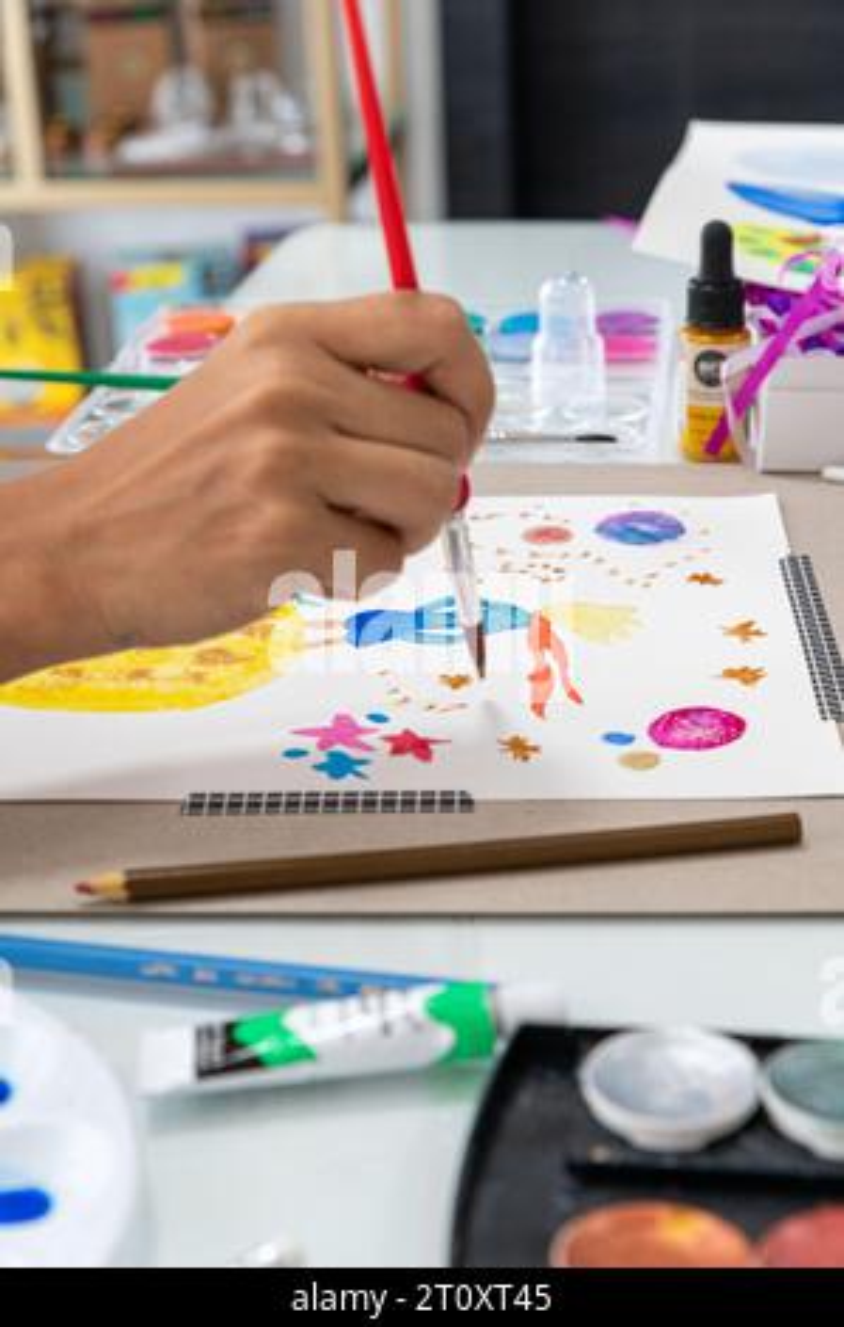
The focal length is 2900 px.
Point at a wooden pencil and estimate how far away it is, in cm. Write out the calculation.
Position in the image: (444, 859)
Edge pixels: (77, 887), (800, 831)
Size in pixels = sqrt((800 - 77)^2 + (887 - 831)^2) = 725 px
Actual size: about 17.3 cm
Distance = focal length * actual size / size in pixels = 2900 * 17.3 / 725 = 69.2 cm
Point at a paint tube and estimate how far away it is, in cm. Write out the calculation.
Position in the image: (345, 1037)
Edge pixels: (142, 1071), (560, 1003)
Size in pixels = sqrt((560 - 142)^2 + (1071 - 1003)^2) = 423 px
Actual size: about 9.0 cm
Distance = focal length * actual size / size in pixels = 2900 * 9.0 / 423 = 61.7 cm
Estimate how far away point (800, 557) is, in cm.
87.3
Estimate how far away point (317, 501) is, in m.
0.716
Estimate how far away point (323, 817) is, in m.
0.719
